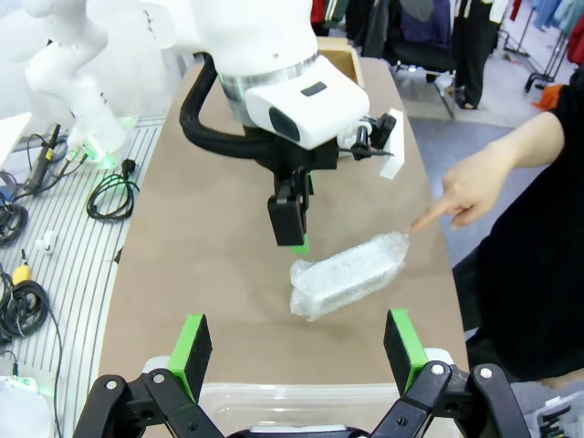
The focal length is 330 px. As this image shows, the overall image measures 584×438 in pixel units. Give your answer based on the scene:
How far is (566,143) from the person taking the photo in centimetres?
39.1

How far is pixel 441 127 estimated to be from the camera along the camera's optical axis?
2.105 meters

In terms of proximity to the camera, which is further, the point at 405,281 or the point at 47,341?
the point at 47,341

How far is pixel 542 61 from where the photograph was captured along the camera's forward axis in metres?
2.729

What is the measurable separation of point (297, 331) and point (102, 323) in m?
0.448

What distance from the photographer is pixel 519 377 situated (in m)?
0.539

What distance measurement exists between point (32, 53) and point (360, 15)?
2.187 meters

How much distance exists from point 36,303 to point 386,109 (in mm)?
985

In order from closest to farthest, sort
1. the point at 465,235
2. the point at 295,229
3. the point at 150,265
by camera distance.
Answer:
the point at 295,229, the point at 150,265, the point at 465,235

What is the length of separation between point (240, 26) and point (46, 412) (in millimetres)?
785

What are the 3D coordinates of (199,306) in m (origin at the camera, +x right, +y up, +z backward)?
(-0.150, -0.130, -0.512)

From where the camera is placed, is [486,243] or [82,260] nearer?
[486,243]

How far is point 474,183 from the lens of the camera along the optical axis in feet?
1.326

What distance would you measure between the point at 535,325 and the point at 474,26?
2.153m

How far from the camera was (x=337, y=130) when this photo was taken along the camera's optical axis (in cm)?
22.8

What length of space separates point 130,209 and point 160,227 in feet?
0.793

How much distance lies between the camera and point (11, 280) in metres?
0.650

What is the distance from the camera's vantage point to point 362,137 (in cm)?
27.0

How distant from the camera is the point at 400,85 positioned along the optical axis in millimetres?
2367

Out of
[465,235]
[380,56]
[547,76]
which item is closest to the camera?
[465,235]

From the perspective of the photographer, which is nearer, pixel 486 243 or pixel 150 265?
pixel 150 265

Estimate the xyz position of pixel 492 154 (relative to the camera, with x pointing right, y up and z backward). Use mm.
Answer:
(282, 100, -405)

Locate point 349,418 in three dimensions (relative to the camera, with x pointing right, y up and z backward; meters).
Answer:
(0.081, -0.272, -0.410)
